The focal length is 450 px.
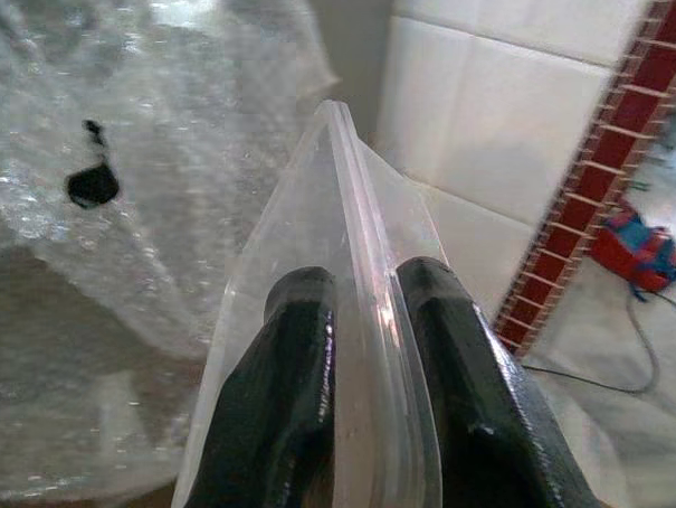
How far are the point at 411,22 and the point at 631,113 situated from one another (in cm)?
28.2

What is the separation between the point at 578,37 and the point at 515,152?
146mm

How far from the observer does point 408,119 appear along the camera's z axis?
64.3 cm

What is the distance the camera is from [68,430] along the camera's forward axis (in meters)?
0.29

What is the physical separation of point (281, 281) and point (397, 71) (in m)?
0.59

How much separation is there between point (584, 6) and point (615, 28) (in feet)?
0.13

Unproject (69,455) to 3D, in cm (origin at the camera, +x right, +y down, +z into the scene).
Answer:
(-17.6, 13.2, 29.0)

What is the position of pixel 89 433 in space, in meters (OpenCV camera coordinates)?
(-0.166, 0.120, 0.296)

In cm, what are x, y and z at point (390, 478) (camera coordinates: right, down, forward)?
(0.8, 3.3, 6.7)

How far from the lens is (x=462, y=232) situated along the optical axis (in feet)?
2.27

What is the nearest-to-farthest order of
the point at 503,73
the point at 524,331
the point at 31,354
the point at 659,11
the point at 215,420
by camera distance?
1. the point at 215,420
2. the point at 31,354
3. the point at 659,11
4. the point at 503,73
5. the point at 524,331

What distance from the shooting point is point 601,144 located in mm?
530

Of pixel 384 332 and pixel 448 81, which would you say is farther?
pixel 448 81

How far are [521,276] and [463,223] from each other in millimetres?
117

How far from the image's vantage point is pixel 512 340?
73.9 cm

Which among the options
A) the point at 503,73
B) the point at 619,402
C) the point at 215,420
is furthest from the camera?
the point at 619,402

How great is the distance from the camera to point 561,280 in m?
0.65

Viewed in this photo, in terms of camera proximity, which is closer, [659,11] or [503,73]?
[659,11]

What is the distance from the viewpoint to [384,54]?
1.964 ft

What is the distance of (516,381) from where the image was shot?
65 mm

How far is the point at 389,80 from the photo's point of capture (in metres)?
0.63

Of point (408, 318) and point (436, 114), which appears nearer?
point (408, 318)

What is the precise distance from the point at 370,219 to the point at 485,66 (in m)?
0.53
